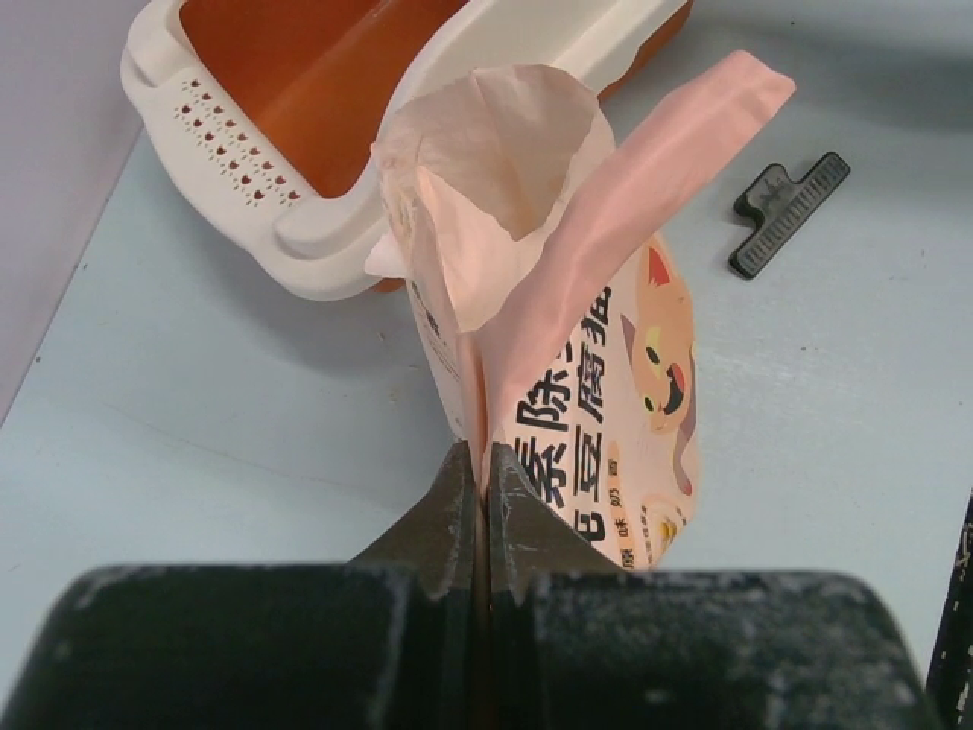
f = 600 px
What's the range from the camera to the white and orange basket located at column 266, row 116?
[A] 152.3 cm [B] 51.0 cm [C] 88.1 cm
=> B
